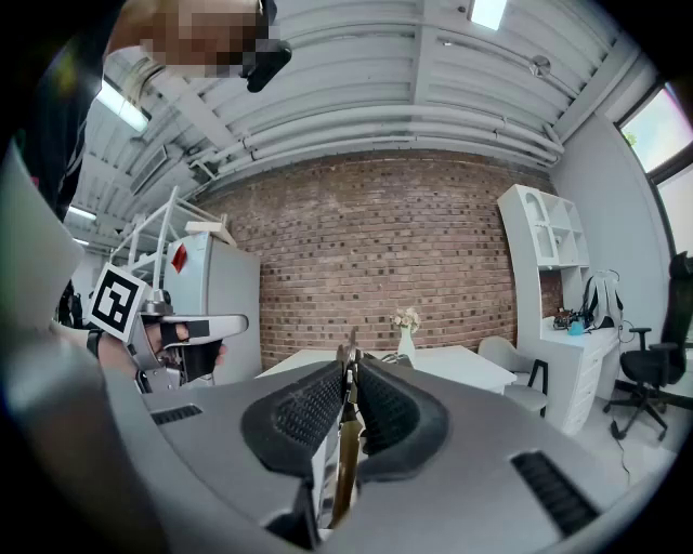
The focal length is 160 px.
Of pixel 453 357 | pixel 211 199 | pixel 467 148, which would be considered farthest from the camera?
pixel 211 199

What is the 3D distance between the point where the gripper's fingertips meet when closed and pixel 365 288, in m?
1.149

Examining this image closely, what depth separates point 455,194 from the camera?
1.243 meters

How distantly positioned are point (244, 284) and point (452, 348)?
5.347 ft

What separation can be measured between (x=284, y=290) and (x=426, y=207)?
1.411 metres

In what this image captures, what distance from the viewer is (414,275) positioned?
3.970 ft

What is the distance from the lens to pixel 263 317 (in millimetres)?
1337

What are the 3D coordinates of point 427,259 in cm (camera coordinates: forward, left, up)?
(121.1, -61.0, 15.5)

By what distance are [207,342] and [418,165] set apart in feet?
6.130

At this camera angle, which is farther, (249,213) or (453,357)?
(249,213)

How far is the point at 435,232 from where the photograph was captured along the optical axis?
1.228 metres

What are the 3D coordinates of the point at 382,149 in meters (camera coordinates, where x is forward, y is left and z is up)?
(1.407, -0.340, 1.326)

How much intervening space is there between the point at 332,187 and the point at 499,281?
1700mm

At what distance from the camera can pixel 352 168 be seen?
4.637 ft

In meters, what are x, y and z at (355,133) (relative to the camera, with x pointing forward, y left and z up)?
(1.195, -0.056, 1.318)

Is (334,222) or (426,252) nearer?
(426,252)

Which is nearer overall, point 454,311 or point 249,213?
point 454,311

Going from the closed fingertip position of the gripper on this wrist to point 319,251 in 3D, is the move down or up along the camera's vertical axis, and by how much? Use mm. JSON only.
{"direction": "up", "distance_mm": 281}

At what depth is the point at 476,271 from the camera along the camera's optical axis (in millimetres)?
1141

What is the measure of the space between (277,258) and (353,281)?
71.5 cm

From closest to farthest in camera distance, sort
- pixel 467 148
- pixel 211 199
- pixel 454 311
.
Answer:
pixel 454 311 → pixel 467 148 → pixel 211 199

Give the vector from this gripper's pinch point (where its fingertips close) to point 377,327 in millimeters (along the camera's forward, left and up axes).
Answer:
(1092, -217, -313)

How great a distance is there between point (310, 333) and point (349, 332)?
0.318 m

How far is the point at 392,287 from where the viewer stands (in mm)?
1221

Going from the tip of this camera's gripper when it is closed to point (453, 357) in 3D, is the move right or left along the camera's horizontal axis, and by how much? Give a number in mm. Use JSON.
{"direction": "right", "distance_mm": 660}

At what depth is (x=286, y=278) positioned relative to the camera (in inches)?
53.16

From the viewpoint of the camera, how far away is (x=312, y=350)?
1.241 metres
